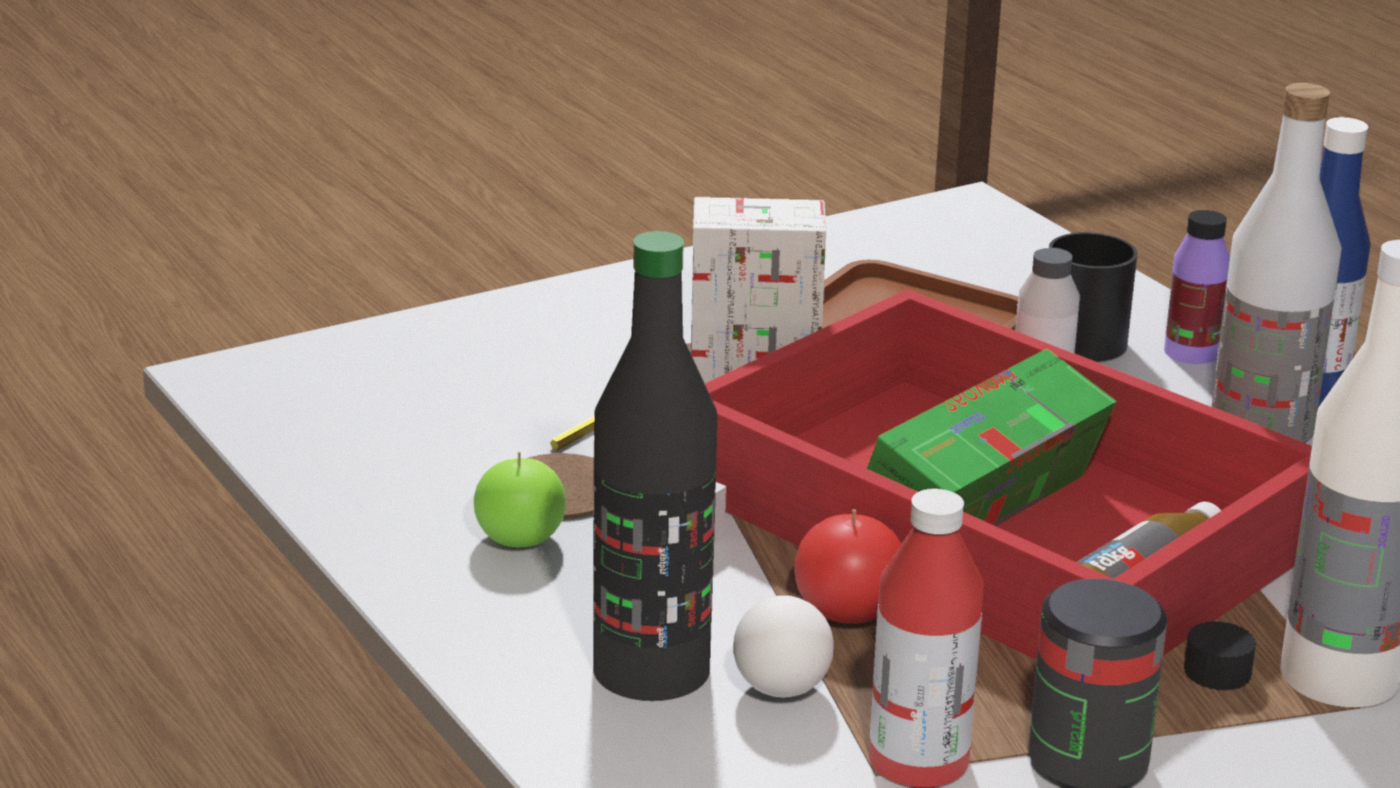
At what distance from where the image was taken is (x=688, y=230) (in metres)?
3.86

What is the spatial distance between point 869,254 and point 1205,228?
1.101 ft

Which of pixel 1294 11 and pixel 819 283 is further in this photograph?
pixel 1294 11

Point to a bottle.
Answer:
(1198, 290)

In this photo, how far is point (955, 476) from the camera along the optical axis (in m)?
1.76

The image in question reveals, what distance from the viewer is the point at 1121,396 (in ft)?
6.24

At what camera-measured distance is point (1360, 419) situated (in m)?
1.58

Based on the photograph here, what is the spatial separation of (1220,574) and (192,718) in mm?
1325

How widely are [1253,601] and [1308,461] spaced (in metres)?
0.11

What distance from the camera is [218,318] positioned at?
11.672 ft

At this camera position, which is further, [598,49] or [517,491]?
[598,49]

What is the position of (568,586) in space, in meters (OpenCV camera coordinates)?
(-0.089, 0.131, 1.773)

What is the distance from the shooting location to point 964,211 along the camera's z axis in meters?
2.37

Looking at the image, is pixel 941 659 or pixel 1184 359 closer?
pixel 941 659

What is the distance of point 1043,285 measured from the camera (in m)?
2.01

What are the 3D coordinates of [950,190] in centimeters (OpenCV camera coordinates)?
(23.1, -18.8, 241.1)

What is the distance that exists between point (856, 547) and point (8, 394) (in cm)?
192.1

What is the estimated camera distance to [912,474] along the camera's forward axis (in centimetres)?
176.4
